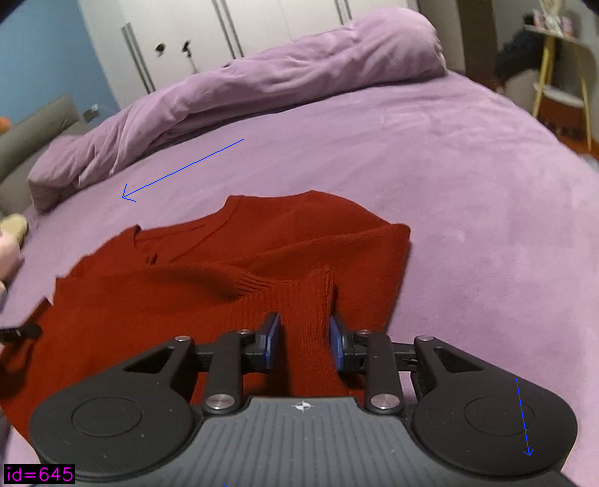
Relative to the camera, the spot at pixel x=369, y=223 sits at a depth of 8 in.
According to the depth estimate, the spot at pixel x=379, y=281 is 7 in from the camera.
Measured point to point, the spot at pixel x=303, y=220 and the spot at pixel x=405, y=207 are 4 in apart.
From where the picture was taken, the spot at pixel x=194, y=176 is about 18 in away.
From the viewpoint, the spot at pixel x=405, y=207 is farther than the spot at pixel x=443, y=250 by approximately 2 in.
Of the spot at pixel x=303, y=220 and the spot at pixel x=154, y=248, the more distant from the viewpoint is the spot at pixel x=154, y=248.
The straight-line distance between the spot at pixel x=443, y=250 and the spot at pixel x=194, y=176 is 16 in.
